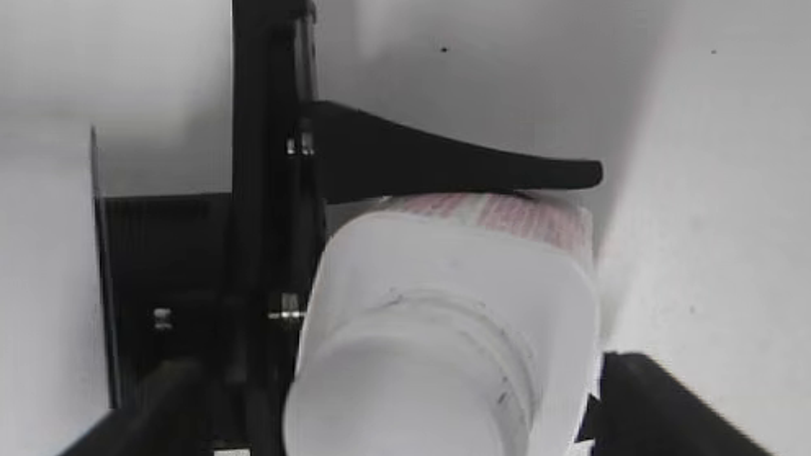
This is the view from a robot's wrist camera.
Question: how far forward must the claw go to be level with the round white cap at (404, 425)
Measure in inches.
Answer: ~0.2 inches

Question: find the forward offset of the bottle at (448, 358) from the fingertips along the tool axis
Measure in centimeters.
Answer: ~0.7 centimeters

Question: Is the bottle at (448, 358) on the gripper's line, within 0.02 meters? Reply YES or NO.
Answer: YES

